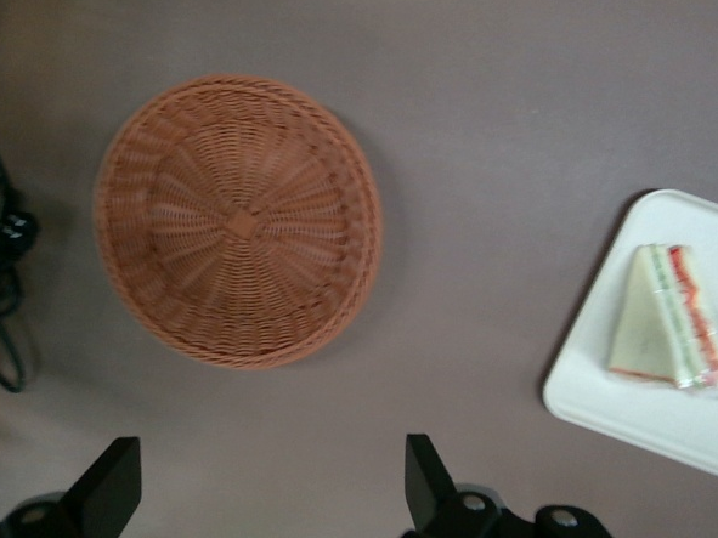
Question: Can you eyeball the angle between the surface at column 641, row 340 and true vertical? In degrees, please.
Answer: 87°

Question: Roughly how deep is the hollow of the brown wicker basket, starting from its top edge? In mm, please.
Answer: 45 mm

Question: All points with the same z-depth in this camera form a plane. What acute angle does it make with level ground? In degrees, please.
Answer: 14°

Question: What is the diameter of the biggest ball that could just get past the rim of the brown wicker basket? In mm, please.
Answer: 273 mm

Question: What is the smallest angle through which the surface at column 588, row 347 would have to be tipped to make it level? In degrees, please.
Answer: 0°

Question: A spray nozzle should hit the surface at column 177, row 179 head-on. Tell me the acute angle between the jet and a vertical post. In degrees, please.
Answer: 5°

